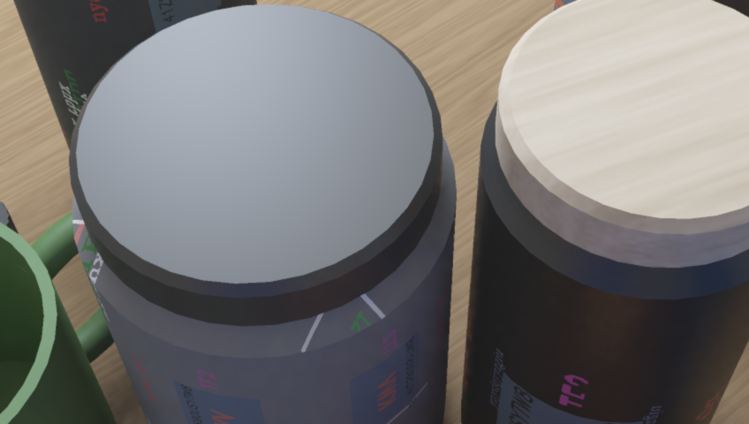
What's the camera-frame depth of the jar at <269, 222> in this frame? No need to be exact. 24 centimetres
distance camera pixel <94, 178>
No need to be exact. 25 centimetres
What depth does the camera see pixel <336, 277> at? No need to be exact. 23 centimetres
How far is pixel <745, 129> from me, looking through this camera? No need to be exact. 23 centimetres
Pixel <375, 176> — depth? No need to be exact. 25 centimetres
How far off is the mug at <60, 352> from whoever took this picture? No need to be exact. 28 centimetres
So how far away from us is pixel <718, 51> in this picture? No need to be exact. 24 centimetres
